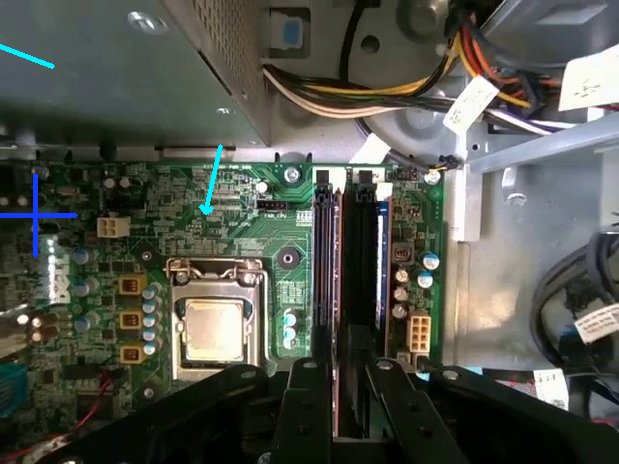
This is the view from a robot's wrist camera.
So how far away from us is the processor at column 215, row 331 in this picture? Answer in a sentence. Seen from the camera, the processor at column 215, row 331 lies at a depth of 199 mm.
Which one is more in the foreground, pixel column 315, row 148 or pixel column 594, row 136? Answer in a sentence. For pixel column 315, row 148 versus pixel column 594, row 136, closer to the camera is pixel column 594, row 136.
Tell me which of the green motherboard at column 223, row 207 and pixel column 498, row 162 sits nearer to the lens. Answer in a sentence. Depth-wise, of the green motherboard at column 223, row 207 and pixel column 498, row 162, the nearer is pixel column 498, row 162.
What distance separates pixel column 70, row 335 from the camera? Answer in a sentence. Relative to the camera, pixel column 70, row 335 sits at a depth of 204 mm.
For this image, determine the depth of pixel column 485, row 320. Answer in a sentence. Relative to the camera, pixel column 485, row 320 sits at a depth of 218 mm.
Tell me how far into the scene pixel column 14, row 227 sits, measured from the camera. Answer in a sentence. From the viewpoint of this photo, pixel column 14, row 227 is 201 mm away.
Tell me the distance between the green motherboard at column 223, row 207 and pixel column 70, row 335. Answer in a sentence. Pixel column 70, row 335 lies at a distance from the green motherboard at column 223, row 207 of about 109 mm.
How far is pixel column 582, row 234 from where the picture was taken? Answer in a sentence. The z-distance from the camera to pixel column 582, row 234 is 214 mm.
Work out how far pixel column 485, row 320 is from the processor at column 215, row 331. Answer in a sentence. A string stretched from pixel column 485, row 320 to the processor at column 215, row 331 would measure 152 mm.
